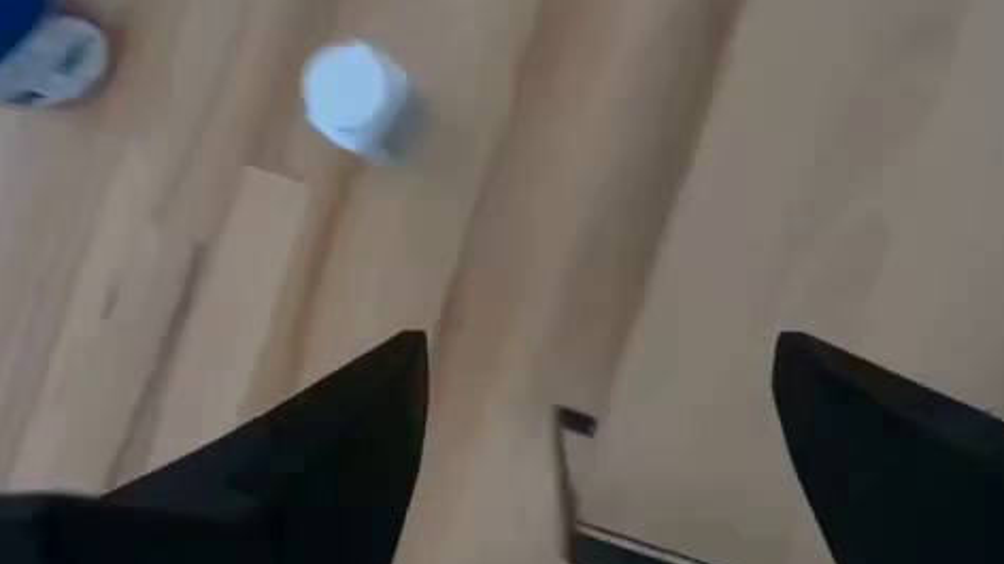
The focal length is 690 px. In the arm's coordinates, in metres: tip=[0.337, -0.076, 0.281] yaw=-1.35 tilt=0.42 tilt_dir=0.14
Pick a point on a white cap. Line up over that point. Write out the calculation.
White cap: at (356, 84)
Spot straight below the gripper: (547, 318)
Offset right in the picture ≈ -0.091 m
Offset up in the picture ≈ 0.110 m
Picture right, in the arm's axes = (cos(yaw), sin(yaw)) = (cos(-1.35), sin(-1.35)) = (0.219, -0.976)
Picture up, in the arm's axes = (-sin(yaw), cos(yaw)) = (0.976, 0.219)
Move = offset right × picture right + offset up × picture up = -0.091 × (0.219, -0.976) + 0.110 × (0.976, 0.219) = (0.087, 0.113) m
Target = tip + move = (0.337, -0.076) + (0.087, 0.113) = (0.424, 0.037) m
Length of the move = √(0.087² + 0.113²) = 0.143 m
Lined up already (within 0.02 m)? 0.143 ≥ 0.02, so no
